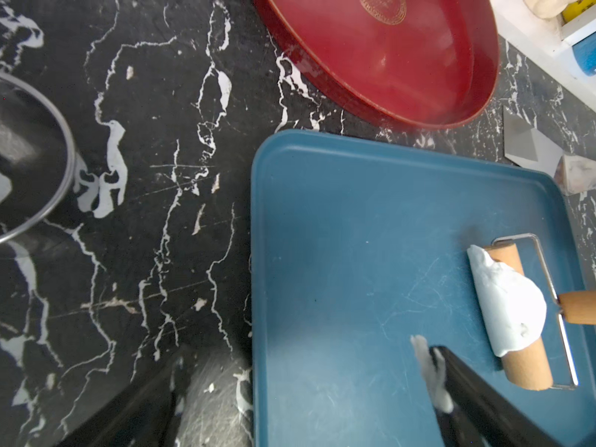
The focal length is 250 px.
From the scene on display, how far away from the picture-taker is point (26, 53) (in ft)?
0.453

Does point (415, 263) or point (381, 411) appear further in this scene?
point (415, 263)

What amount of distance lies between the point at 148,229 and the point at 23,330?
2.49 inches

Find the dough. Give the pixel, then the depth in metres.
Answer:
(506, 301), 0.197 metres

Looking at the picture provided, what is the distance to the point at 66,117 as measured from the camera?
0.139 meters

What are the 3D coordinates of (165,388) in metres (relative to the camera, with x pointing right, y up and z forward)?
(-0.040, -0.047, 0.080)

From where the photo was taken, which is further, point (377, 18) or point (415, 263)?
point (377, 18)

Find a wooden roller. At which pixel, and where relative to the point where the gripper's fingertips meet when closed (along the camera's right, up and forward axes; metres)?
[529, 360], offset (0.181, -0.055, 0.097)

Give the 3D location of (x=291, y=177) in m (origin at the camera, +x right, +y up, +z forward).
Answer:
(-0.004, 0.030, 0.175)

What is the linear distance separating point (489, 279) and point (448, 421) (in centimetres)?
16.2

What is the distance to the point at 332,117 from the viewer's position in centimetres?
20.2

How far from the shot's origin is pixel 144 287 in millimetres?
139

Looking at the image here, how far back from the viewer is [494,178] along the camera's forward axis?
259 millimetres

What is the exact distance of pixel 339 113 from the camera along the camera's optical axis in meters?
0.205

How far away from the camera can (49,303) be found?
0.410 feet

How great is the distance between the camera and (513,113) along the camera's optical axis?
0.307 metres

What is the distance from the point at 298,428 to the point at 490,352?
0.593 ft

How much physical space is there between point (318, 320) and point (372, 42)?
237 millimetres

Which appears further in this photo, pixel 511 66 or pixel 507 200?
pixel 511 66
